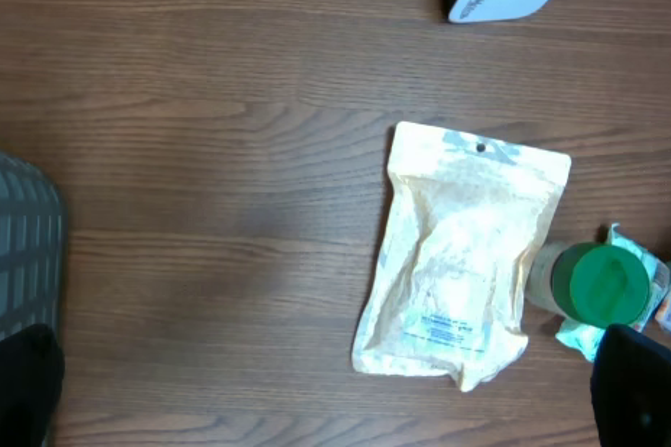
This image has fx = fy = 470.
- Pushing the packet at pixel <477, 185> rightward: does that bring it nearer the image centre? Format: JSON
- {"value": "no"}
- To set a cup down right next to the packet at pixel <477, 185>, which side of the image should it go on, left or right? Format: JSON
- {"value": "right"}
